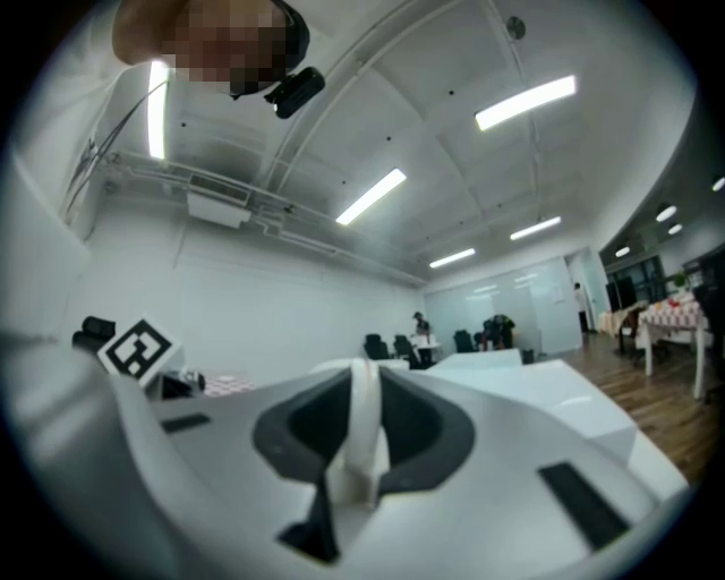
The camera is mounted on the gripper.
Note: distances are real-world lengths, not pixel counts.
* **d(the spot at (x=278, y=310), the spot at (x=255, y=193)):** 2.09 m
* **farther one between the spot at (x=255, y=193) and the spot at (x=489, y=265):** the spot at (x=489, y=265)
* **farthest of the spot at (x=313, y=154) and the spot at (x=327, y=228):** the spot at (x=327, y=228)
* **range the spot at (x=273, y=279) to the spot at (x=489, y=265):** 5.59 m
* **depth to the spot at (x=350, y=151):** 2.24 m
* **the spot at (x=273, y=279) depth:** 2.96 m
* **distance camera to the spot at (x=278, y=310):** 2.83 m
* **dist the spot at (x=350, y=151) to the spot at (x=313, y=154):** 0.58 m
